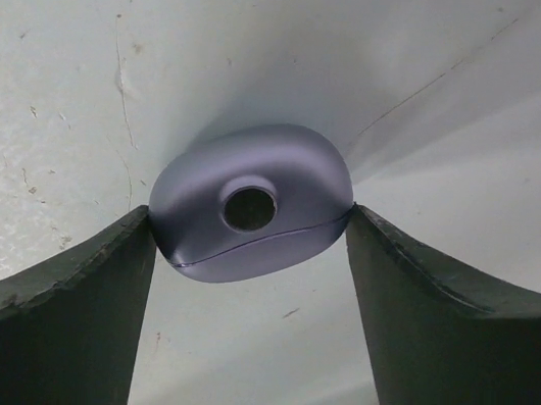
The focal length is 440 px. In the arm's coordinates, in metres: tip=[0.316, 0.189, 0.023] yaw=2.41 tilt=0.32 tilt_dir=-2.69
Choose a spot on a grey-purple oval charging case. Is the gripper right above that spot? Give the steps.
Grey-purple oval charging case: pixel (250, 196)
Spot straight below the gripper: (251, 212)
Offset right in the picture ≈ -0.002 m
Offset up in the picture ≈ 0.016 m
Picture right, in the arm's axes = (cos(yaw), sin(yaw)) = (cos(2.41), sin(2.41)) = (-0.744, 0.668)
Picture up, in the arm's axes = (-sin(yaw), cos(yaw)) = (-0.668, -0.744)
Move = offset right · picture right + offset up · picture up = -0.002 · (-0.744, 0.668) + 0.016 · (-0.668, -0.744) = (-0.009, -0.013) m
Target = tip + move = (0.316, 0.189) + (-0.009, -0.013) = (0.307, 0.176) m
Length of the move = √((-0.009)² + (-0.013)²) = 0.016 m
Lined up (within 0.02 m)? 0.016 < 0.02, so yes
